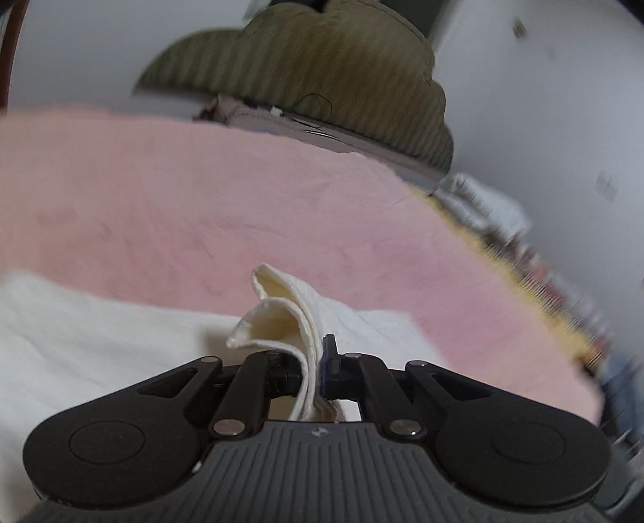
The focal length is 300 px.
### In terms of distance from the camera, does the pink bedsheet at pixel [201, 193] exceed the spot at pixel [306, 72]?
Nope

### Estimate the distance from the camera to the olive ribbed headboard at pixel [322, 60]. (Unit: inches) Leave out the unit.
46.2

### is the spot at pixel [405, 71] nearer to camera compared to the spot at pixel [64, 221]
Nope

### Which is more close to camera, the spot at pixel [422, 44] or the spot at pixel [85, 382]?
spot at pixel [85, 382]

